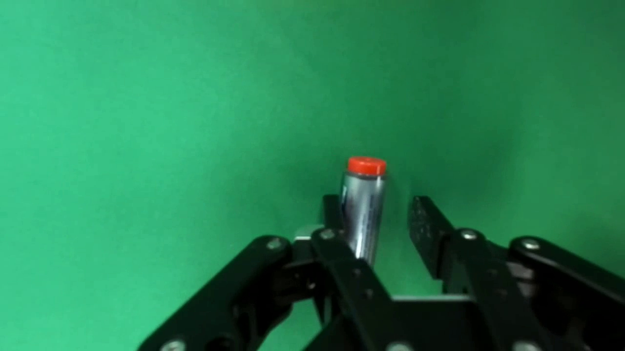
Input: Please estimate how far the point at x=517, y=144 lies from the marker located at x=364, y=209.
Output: 0.083 m
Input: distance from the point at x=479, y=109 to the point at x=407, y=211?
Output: 0.059 m
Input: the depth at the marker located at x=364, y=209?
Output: 0.162 m
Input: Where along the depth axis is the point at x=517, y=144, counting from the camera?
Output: 0.174 m
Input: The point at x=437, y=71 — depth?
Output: 0.163 m
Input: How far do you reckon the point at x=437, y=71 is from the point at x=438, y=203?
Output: 0.063 m
